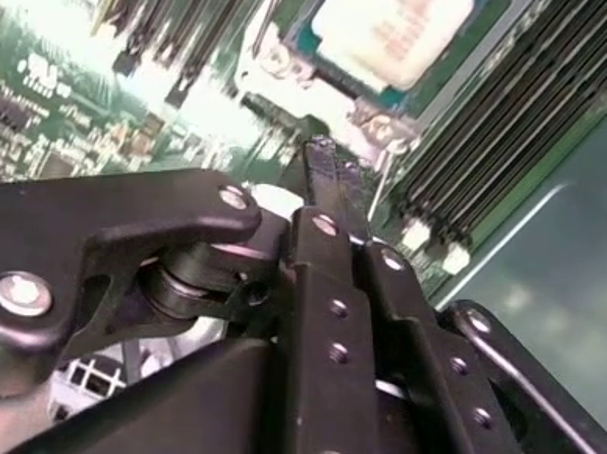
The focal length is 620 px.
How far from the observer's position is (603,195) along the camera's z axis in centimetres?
22.0

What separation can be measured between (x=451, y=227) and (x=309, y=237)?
0.474 ft

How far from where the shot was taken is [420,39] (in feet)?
0.70

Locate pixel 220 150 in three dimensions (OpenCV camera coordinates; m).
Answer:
(-0.032, -0.030, 0.240)

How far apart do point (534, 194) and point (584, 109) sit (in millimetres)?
38

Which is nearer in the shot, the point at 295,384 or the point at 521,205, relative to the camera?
the point at 295,384

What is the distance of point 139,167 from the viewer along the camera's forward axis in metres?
0.24

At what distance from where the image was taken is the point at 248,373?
3.20 inches

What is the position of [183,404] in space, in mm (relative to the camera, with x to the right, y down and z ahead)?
(-14, 21, 71)

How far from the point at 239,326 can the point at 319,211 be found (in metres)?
0.03

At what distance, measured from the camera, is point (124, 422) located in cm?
6.4

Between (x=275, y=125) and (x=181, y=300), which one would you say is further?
(x=275, y=125)

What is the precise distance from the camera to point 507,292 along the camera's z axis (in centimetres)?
23.7

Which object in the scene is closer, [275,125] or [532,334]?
[532,334]

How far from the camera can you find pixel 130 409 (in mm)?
66

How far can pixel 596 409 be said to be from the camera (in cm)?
17.7

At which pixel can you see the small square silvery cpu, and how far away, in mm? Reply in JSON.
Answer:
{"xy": [406, 3], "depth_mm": 206}

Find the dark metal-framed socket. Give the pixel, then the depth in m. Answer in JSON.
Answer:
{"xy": [468, 56], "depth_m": 0.222}

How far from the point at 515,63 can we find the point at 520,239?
68 millimetres
